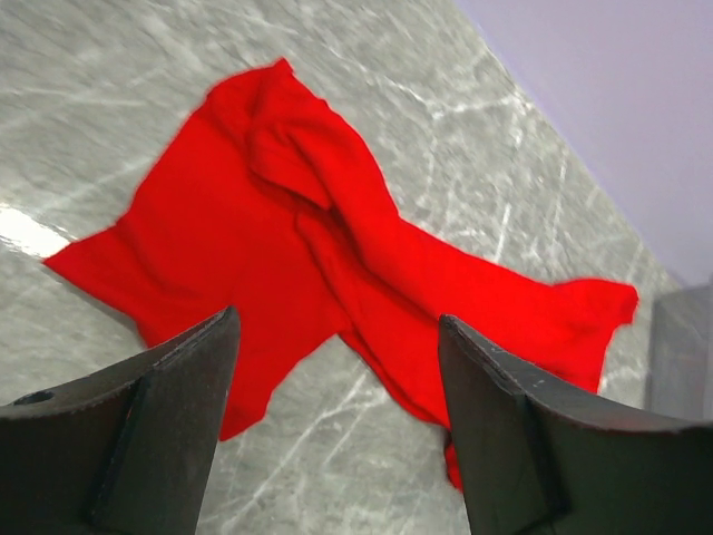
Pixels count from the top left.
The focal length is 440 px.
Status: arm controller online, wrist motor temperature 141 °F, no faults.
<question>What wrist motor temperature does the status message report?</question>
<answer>The wrist motor temperature is 141 °F.</answer>
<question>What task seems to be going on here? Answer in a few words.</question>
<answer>Picking up or folding cloth</answer>
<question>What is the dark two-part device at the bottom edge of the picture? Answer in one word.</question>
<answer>Gripper</answer>
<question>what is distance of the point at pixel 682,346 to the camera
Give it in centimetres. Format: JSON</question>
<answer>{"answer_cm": 75.6}</answer>
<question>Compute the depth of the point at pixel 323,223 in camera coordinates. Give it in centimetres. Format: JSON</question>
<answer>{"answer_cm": 34.9}</answer>
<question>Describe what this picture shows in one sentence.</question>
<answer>A crumpled red cloth lies on a grey, marble-patterned surface, with two dark fingers reaching in from the bottom.</answer>
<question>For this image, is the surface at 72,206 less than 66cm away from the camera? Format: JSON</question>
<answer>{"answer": true}</answer>
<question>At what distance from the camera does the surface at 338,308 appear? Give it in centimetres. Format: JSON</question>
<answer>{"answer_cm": 35.8}</answer>
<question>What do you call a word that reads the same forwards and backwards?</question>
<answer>A palindrome</answer>
